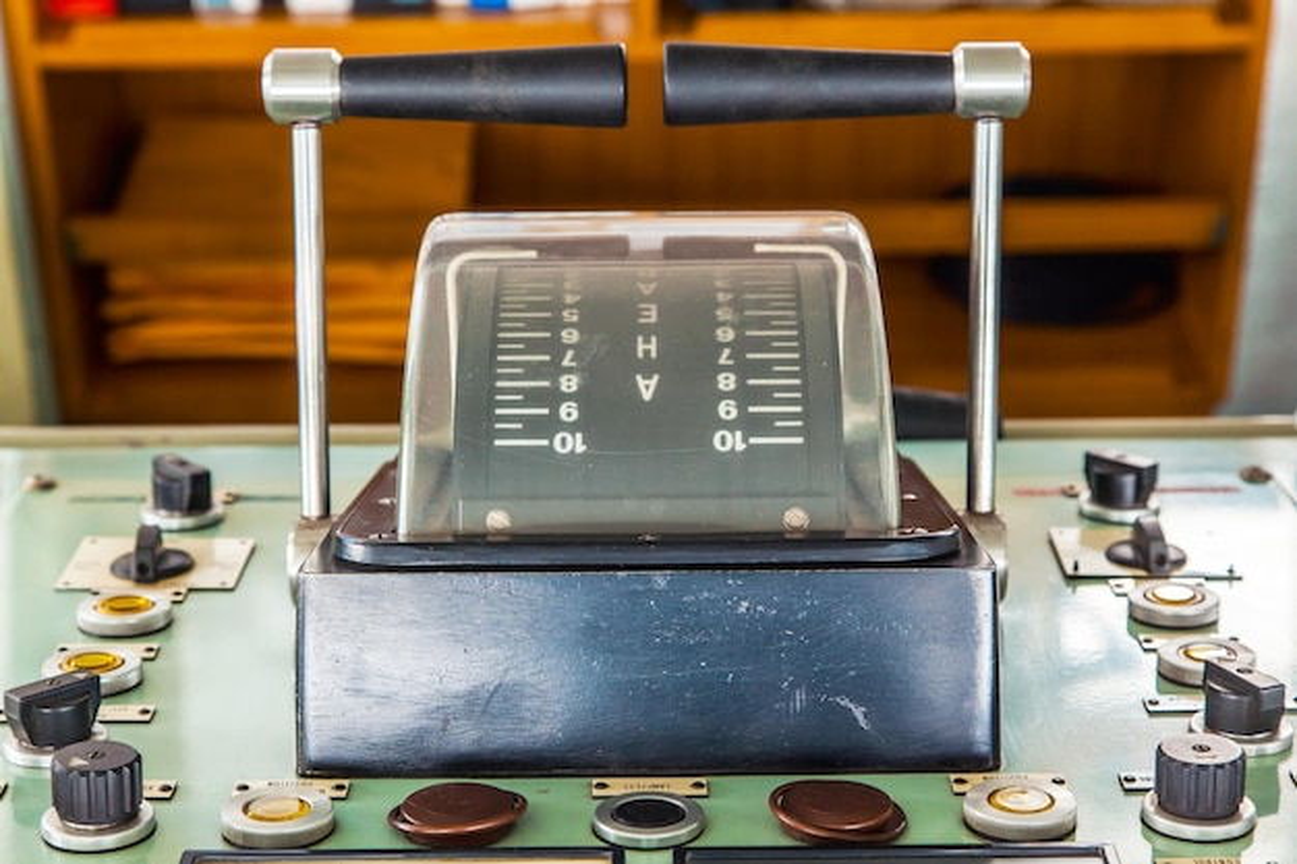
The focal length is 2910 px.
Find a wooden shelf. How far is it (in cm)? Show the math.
Location: (873, 214)
Edges: (77, 239), (1221, 222)
Size in the image = sqrt((1221 - 77)^2 + (239 - 222)^2) = 1144 px
Physical size ≈ 76.0 cm
Distance from the camera = focal length * physical size / size in the image = 2910 * 76.0 / 1144 = 193.3 cm
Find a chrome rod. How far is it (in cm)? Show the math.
Location: (985, 315)
Edges: (981, 510), (989, 117)
Size in the image = sqrt((989 - 981)^2 + (510 - 117)^2) = 393 px
Physical size ≈ 12.9 cm
Distance from the camera = focal length * physical size / size in the image = 2910 * 12.9 / 393 = 95.5 cm
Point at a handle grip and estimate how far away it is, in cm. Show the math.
Location: (448, 88)
Edges: (262, 88), (622, 88)
Size in the image = 622 - 262 = 360 px
Physical size ≈ 11.7 cm
Distance from the camera = focal length * physical size / size in the image = 2910 * 11.7 / 360 = 94.6 cm
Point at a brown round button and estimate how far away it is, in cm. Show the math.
Location: (458, 815)
Edges: (388, 819), (525, 809)
Size in the image = sqrt((525 - 388)^2 + (819 - 809)^2) = 137 px
Physical size ≈ 4.1 cm
Distance from the camera = focal length * physical size / size in the image = 2910 * 4.1 / 137 = 87.1 cm
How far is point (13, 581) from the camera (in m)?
1.074
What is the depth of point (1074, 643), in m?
1.001
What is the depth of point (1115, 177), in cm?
211.9
